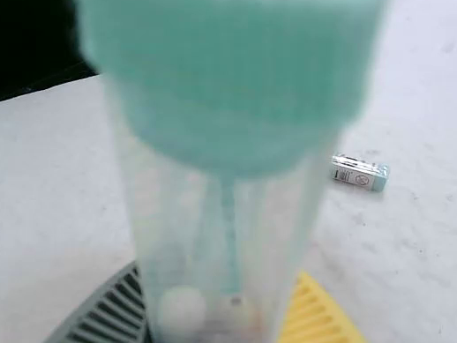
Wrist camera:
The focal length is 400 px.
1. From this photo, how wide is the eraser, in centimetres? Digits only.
2.0
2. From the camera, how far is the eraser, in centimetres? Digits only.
30.8
